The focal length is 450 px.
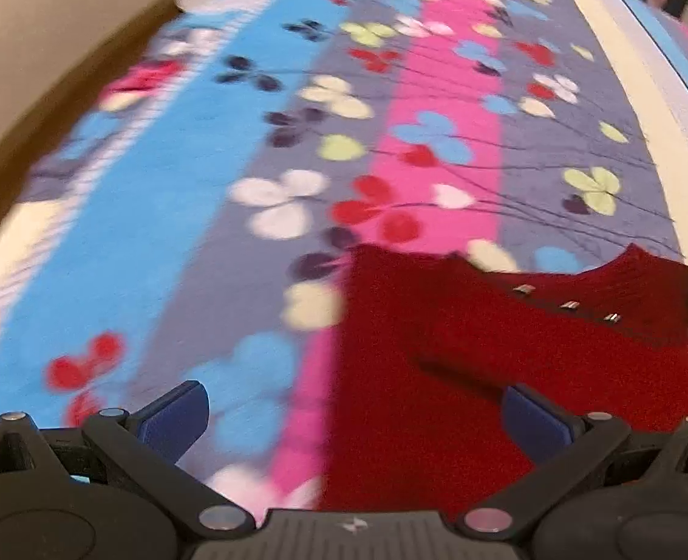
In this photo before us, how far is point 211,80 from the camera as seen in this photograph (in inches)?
16.38

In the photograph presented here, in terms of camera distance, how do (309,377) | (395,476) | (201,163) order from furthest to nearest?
(201,163)
(309,377)
(395,476)

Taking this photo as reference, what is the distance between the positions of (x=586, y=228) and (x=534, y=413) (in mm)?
311

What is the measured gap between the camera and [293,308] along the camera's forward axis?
290mm

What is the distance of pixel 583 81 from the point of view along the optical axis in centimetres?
52.7

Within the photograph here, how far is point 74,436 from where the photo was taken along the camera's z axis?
0.08m

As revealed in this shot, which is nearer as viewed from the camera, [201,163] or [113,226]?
[113,226]

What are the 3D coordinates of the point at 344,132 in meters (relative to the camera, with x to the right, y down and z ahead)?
(-0.001, -0.133, 0.395)

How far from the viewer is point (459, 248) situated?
33.4 centimetres

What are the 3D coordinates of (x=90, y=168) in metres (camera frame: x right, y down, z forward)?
(-0.217, -0.095, 0.336)

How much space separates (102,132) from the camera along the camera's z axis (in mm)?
361

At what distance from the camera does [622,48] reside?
25.38 inches

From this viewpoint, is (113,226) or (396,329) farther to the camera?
(113,226)

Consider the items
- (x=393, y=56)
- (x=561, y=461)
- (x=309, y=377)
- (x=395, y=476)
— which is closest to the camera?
(x=561, y=461)

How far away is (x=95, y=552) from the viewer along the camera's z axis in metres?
0.05

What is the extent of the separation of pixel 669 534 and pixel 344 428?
8.30 inches

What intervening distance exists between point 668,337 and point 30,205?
52.6 centimetres

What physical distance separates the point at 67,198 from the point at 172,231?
0.10 meters

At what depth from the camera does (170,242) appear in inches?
12.08

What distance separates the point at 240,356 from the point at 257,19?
0.45 metres

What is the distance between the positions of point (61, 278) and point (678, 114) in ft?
2.70

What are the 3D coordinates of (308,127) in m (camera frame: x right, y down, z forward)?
(-0.032, -0.138, 0.393)

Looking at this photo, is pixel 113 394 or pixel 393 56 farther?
pixel 393 56
